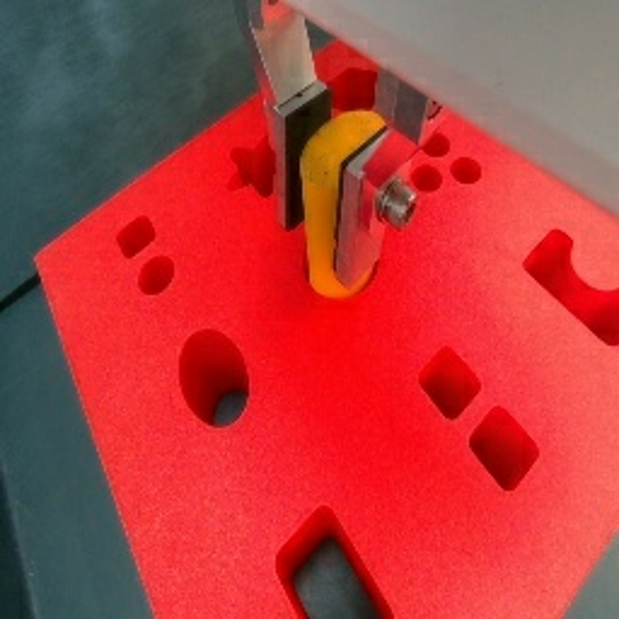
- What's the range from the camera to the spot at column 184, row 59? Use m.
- roughly 0.262 m
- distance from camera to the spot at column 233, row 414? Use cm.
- roughly 20.2 cm
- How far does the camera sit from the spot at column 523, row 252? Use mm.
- roughly 167 mm
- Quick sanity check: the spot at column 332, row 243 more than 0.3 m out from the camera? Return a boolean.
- false
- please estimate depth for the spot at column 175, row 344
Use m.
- roughly 0.164 m
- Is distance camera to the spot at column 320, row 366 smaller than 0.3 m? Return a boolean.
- true
